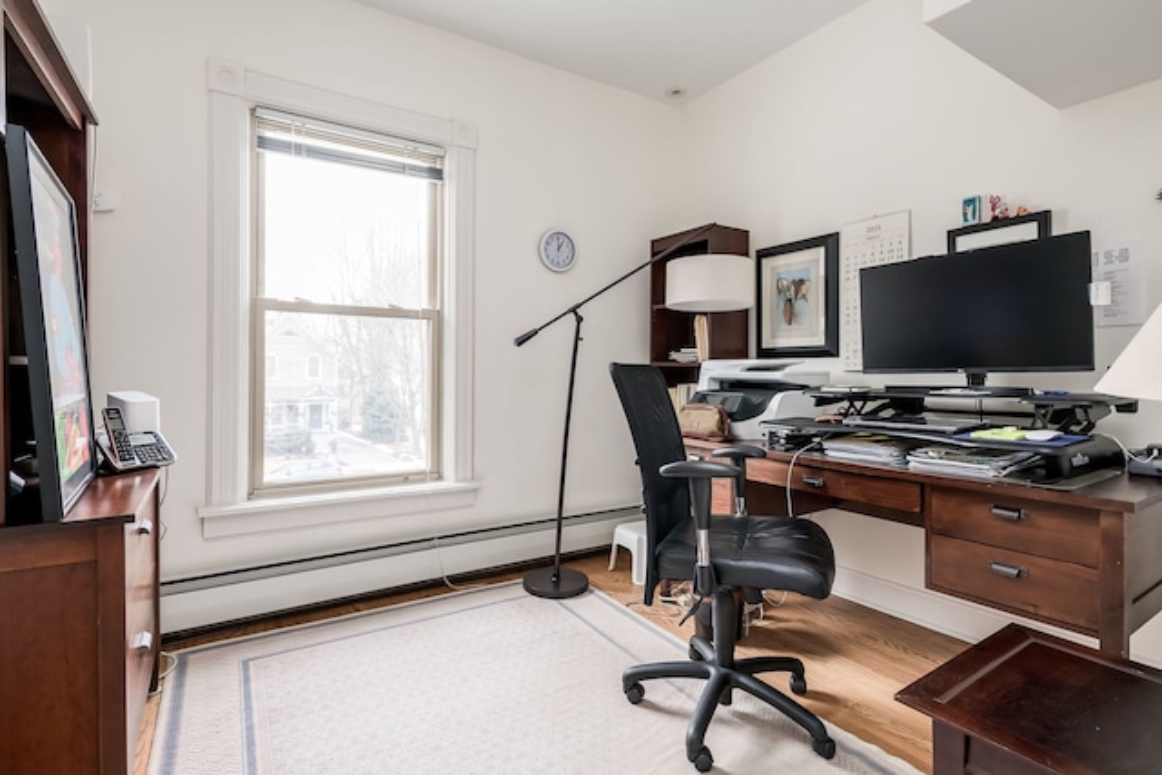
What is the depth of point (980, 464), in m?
1.594
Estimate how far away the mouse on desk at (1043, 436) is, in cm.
155.2
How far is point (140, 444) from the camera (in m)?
1.605
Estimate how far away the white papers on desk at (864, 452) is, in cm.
188.2
